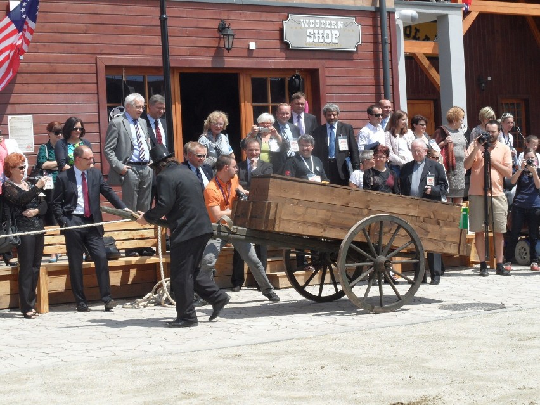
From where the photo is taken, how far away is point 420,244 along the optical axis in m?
9.32

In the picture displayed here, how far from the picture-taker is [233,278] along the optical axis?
11.3 metres

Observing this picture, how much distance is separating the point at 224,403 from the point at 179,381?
695mm

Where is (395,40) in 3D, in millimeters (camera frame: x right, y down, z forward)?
(2182, -2829, 16125)

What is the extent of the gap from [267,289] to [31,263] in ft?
8.38

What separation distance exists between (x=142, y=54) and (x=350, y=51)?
3.77 m

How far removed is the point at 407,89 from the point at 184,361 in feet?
50.7

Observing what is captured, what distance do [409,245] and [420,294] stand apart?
1.17 meters

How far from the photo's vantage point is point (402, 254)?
9.73 metres

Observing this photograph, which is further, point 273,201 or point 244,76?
point 244,76

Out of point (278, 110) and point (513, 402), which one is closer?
point (513, 402)

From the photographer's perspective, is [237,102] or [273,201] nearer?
[273,201]

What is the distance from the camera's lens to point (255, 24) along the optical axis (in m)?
14.8

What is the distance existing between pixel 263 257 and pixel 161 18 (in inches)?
128

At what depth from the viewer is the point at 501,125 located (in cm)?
1367

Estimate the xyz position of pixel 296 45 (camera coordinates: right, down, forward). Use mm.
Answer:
(429, -2555, 15094)

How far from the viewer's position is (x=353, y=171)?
1221 cm

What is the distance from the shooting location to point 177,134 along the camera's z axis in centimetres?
1430

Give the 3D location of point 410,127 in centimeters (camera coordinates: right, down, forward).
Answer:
(323, -173, 2127)

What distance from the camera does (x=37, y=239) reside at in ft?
32.1

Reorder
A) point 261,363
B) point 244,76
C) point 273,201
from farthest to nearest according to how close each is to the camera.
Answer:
point 244,76
point 273,201
point 261,363

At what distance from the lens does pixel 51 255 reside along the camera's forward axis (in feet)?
37.8

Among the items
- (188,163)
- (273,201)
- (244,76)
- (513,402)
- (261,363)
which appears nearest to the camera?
(513,402)
